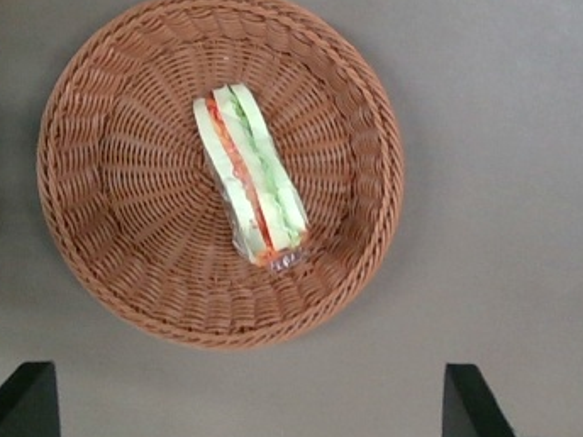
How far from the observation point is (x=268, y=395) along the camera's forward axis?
63.3cm

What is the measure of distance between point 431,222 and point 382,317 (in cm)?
9.9

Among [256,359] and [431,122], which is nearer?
[431,122]

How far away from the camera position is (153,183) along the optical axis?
1.867 feet

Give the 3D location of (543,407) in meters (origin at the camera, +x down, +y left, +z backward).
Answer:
(0.175, -0.235, -0.622)

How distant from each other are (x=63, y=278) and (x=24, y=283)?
0.123ft

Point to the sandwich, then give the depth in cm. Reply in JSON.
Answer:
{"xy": [249, 175], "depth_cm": 48.5}

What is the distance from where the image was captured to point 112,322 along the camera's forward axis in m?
0.622

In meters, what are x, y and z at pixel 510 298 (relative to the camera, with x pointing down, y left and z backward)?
(0.072, -0.198, -0.596)

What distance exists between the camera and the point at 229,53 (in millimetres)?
538

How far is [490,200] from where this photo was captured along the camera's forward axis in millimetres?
572

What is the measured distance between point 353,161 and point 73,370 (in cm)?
33.2

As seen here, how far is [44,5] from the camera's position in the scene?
1.802ft

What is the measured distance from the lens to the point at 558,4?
525 millimetres

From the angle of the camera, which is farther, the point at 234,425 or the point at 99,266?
the point at 234,425

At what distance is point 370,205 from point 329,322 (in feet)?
0.435

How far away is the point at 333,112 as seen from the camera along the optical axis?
21.43 inches

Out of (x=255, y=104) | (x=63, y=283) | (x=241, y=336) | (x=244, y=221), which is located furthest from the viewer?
(x=63, y=283)

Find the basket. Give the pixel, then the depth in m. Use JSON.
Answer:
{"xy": [114, 239], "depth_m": 0.577}
